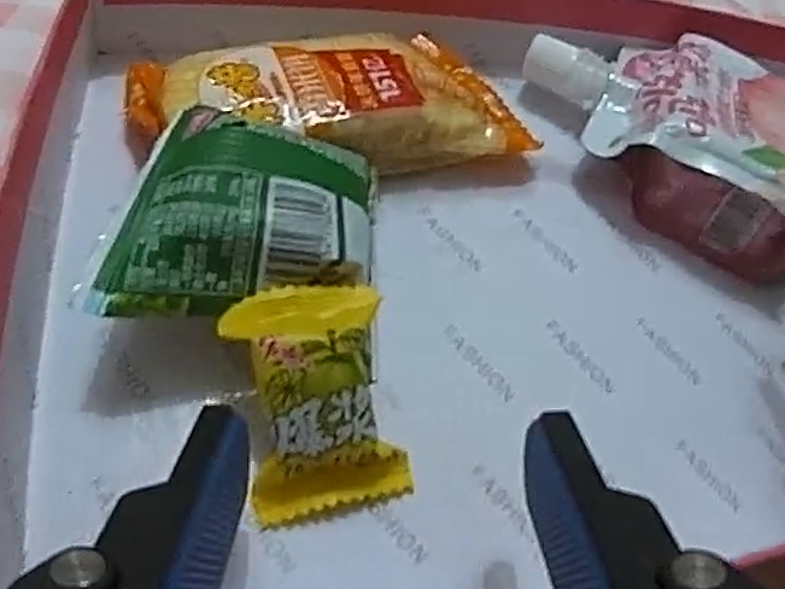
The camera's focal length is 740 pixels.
How wide is the green snack packet seen at <240, 210> from the gripper's point of view?
49 millimeters
From where this photo was taken, how far away is the shallow red-rimmed box seen at <528, 297>?
178 millimeters
Can you measure the green snack packet seen at <240, 210> to the shallow red-rimmed box seen at <528, 297>?
77 millimeters
